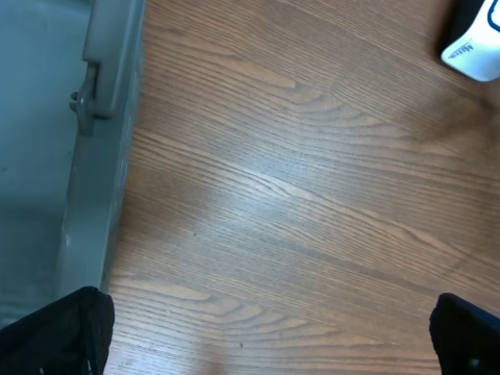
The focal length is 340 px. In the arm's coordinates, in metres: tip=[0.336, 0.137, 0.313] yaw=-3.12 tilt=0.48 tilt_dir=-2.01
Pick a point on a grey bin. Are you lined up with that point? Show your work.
Grey bin: pixel (32, 156)
Spot straight below the gripper: (207, 209)
Offset right in the image ≈ -0.185 m
Offset up in the image ≈ 0.058 m
Image right, in the arm's axes = (cos(yaw), sin(yaw)) = (cos(-3.12), sin(-3.12)) = (-1.000, -0.022)
Image up, in the arm's axes = (-sin(yaw), cos(yaw)) = (0.022, -1.000)
Move = offset right * image right + offset up * image up = -0.185 * (-1.000, -0.022) + 0.058 * (0.022, -1.000) = (0.186, -0.054) m
Goal = tip + move = (0.336, 0.137) + (0.186, -0.054) = (0.522, 0.083) m
Distance to move = sqrt(0.186^2 + (-0.054)^2) = 0.194 m
Lined up (within 0.02 m)? 0.194 >= 0.02, so no
